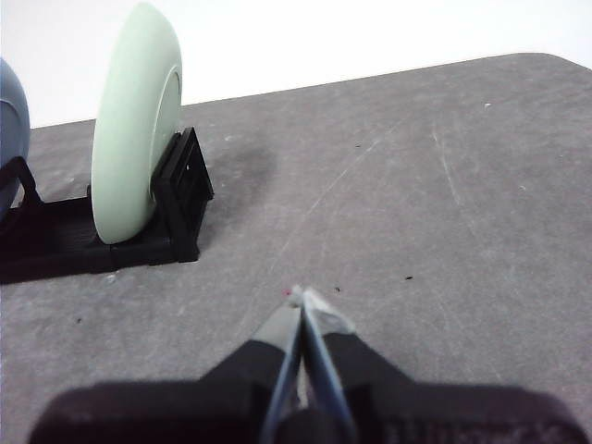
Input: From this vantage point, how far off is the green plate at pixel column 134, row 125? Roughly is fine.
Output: Close to 11 inches.
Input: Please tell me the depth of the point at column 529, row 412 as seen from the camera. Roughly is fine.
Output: About 2 inches from the camera.
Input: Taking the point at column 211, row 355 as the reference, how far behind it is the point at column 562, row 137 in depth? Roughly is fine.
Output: Roughly 7 inches farther from the camera.
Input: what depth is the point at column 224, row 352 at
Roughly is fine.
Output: Its depth is about 11 inches.
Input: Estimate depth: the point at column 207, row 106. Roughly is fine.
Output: It's about 28 inches away.
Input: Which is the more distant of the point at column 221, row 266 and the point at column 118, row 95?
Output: The point at column 221, row 266 is further.
